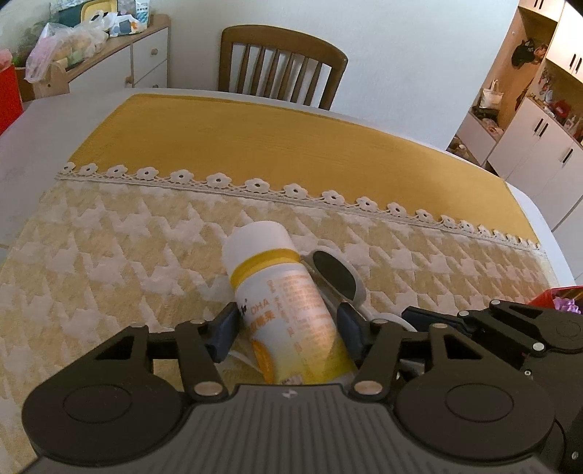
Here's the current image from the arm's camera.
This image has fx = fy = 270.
distance from camera to the surface at (222, 162):
246mm
distance from camera to the wooden chair at pixel (286, 38):
697mm
distance from camera to the tablecloth at pixel (109, 263):
163mm
distance from camera to the bottle at pixel (288, 310):
118mm
distance from camera to the surface at (325, 11):
670mm
distance from camera to the surface at (123, 239):
176mm
the surface at (365, 186) depth (from camera):
268mm
